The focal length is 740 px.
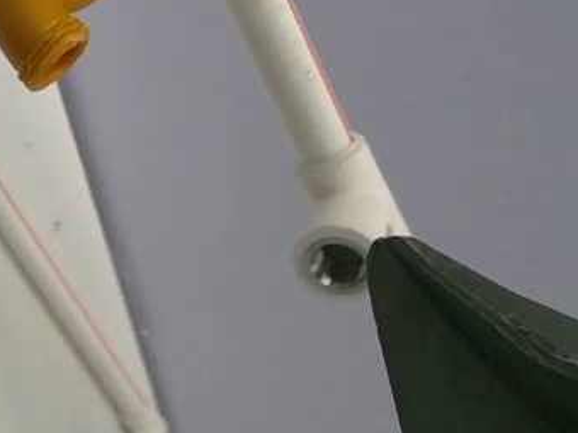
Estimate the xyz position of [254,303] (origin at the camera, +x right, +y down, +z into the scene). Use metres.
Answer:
(-0.036, 0.083, 0.722)

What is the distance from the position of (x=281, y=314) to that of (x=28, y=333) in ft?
0.773

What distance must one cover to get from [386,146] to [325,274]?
0.374 m

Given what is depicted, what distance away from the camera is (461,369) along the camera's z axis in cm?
10.8

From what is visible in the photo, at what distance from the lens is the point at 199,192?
726 millimetres

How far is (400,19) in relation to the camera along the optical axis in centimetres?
63.7

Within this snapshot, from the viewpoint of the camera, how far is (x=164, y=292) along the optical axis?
75.5cm

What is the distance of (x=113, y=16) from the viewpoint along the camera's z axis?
73.0 cm

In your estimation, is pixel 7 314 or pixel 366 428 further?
pixel 366 428

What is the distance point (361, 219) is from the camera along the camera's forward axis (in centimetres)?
29.5

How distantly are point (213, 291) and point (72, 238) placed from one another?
5.89 inches

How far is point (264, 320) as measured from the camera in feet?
2.367

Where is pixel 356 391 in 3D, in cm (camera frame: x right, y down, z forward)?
(5.8, 15.8, 70.2)

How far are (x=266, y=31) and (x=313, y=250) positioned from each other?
3.47 inches

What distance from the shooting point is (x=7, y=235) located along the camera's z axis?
0.628m

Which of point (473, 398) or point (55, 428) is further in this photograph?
point (55, 428)

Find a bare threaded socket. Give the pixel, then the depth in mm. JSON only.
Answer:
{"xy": [335, 260], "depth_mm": 301}

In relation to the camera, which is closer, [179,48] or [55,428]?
[55,428]
